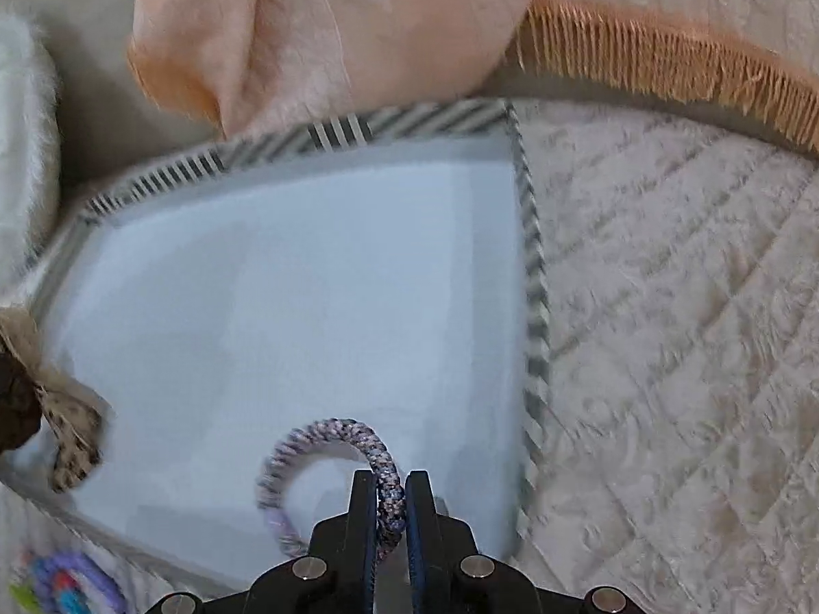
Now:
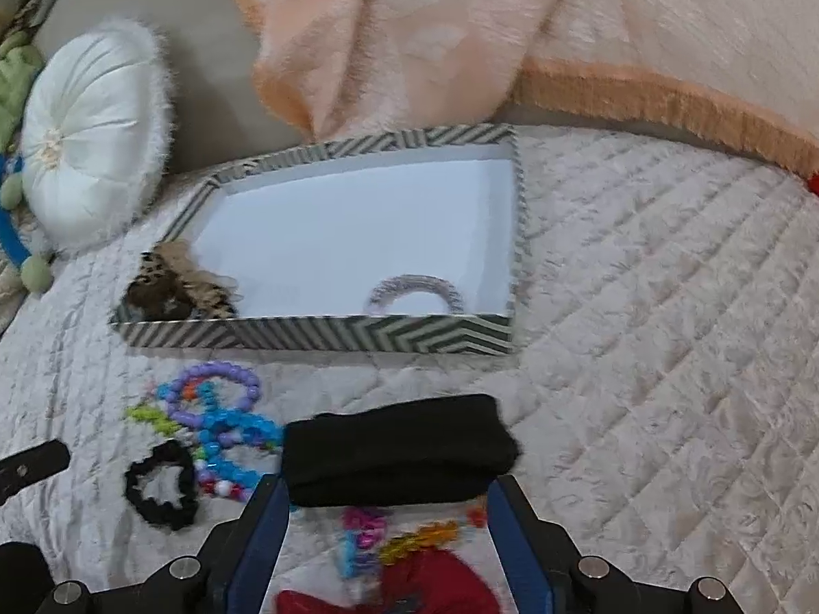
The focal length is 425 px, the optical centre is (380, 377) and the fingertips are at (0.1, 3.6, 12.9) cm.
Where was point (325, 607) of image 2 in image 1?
out of view
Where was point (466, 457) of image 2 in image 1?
out of view
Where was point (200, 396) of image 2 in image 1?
[68, 606]
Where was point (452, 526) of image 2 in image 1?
out of view
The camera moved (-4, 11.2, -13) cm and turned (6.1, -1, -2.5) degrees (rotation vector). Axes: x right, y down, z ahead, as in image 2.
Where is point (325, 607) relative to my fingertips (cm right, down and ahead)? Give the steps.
Same point in image 1: out of view, so can't triangulate
Estimated depth ≈ 16.8 cm
Right of the camera ≈ -2.4 cm
Down from the camera ≈ 10.2 cm
Offset = (right, down, depth) - fingertips = (-2.4, 10.2, 16.8) - (0.1, 3.6, 12.9) = (-2.5, 6.6, 3.9) cm
Is that point where the fingertips would close? no
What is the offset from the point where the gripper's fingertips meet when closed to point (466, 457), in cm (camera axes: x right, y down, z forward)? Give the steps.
Same point in image 1: out of view, so can't triangulate
Estimated depth ≈ 16.6 cm
Right of the camera = (x - centre x) · depth / focal length = (466 - 380) · 16.6 / 425 = 3.4 cm
Down from the camera = (y - centre y) · depth / focal length = (457 - 377) · 16.6 / 425 = 3.1 cm
Offset = (right, down, depth) - fingertips = (3.4, 3.1, 16.6) - (0.1, 3.6, 12.9) = (3.3, -0.5, 3.7) cm
Is that point where the fingertips would close? no
